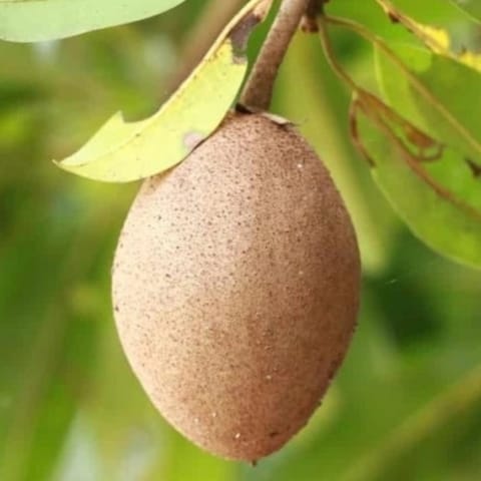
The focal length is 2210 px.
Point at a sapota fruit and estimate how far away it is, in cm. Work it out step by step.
Pixel: (236, 288)
Edges: (224, 456), (252, 116)
Size in pixels = √((252 - 224)² + (456 - 116)²) = 341 px
Physical size ≈ 7.4 cm
Depth = focal length · physical size / size in pixels = 2210 · 7.4 / 341 = 48.0 cm
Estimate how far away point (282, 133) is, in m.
0.495
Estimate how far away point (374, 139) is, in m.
0.566
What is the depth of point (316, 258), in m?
0.478
